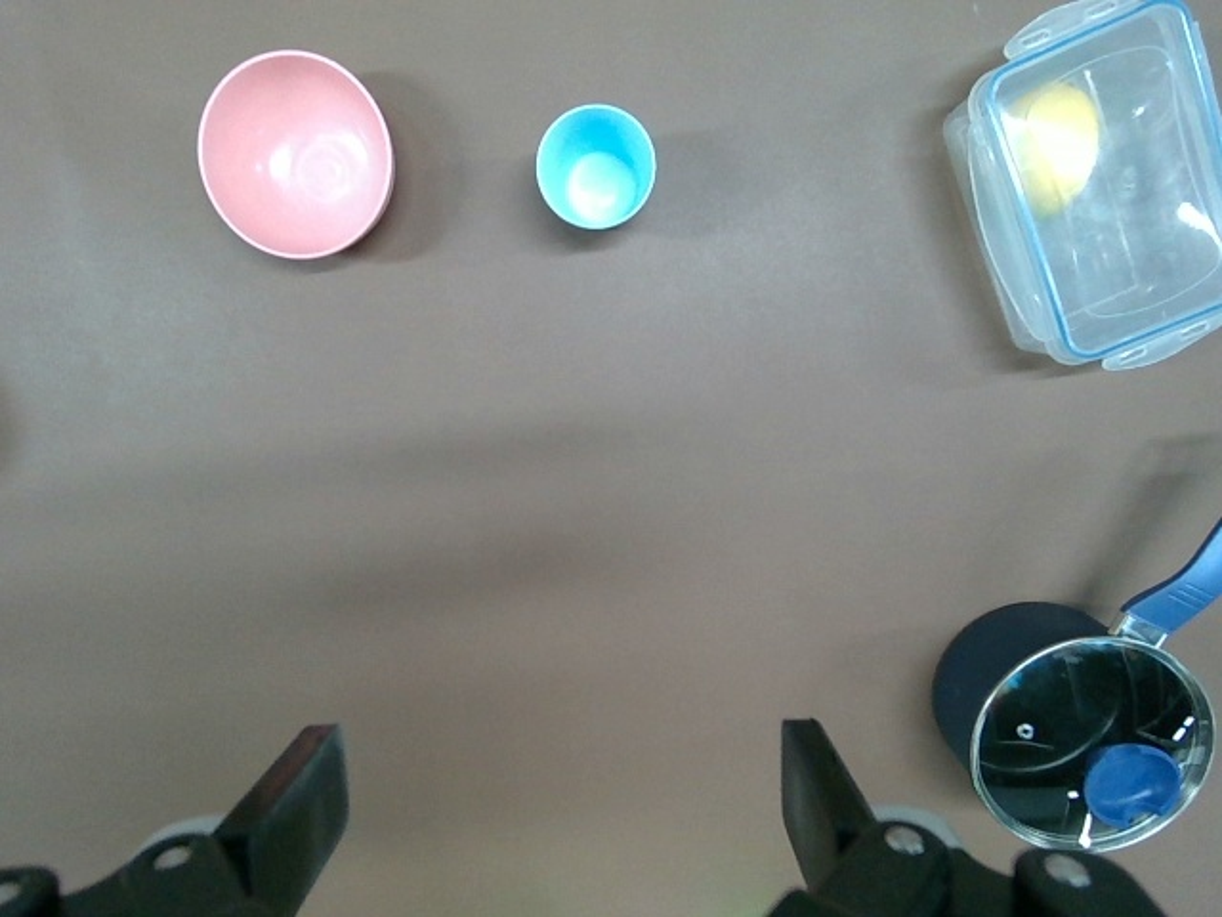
Along the viewing direction, how far away is the blue bowl at <596, 163>, in inches? The depth is 21.4 inches.
How far should the jaws open to grab the blue bowl at <596, 163>, in inches? Maybe 3.3 inches.
